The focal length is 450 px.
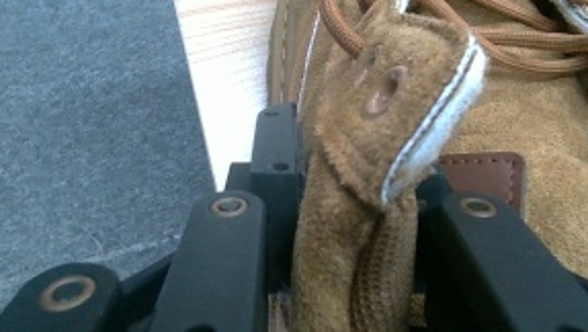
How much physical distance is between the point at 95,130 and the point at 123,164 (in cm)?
8.5

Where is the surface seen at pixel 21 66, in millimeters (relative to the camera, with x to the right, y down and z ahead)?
(-508, -185, 824)

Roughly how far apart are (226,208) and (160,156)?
0.781m

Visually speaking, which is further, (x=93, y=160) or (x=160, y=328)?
(x=93, y=160)

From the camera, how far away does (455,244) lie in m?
0.070

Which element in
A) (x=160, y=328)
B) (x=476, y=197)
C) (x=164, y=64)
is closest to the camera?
(x=160, y=328)

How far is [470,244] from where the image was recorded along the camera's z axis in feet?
0.222

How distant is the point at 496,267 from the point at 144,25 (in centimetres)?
91.0

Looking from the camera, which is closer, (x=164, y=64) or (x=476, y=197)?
(x=476, y=197)

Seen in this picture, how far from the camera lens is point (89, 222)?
79.1cm

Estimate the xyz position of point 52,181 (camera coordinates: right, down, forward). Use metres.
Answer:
(-0.430, 0.027, 0.795)

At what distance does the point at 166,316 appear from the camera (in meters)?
0.056

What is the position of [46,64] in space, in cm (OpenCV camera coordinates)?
(-46.5, -19.0, 82.9)

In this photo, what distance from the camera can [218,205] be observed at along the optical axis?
3.11 inches

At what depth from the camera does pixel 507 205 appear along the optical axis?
3.05 inches

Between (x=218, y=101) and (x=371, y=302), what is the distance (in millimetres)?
150

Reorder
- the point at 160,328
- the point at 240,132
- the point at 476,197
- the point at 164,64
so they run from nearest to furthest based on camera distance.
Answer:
the point at 160,328 → the point at 476,197 → the point at 240,132 → the point at 164,64

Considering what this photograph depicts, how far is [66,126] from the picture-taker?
2.673ft

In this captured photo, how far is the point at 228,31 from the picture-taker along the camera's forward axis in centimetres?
21.3

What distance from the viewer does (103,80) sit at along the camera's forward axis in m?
0.836

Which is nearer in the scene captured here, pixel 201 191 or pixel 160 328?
pixel 160 328

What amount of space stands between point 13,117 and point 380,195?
0.908 metres

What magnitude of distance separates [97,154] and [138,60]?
0.195 m
